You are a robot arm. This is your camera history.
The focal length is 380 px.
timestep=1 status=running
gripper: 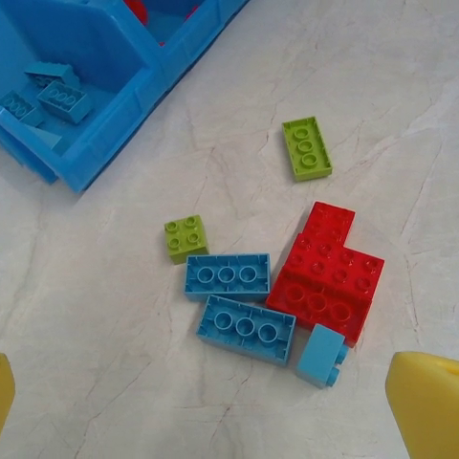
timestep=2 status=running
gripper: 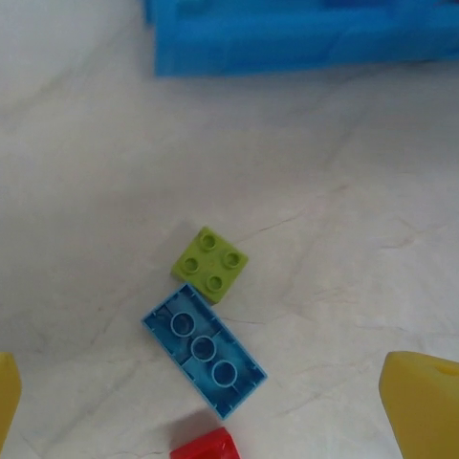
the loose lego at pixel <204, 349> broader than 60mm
no
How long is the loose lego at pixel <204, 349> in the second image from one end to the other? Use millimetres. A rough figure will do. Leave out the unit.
63
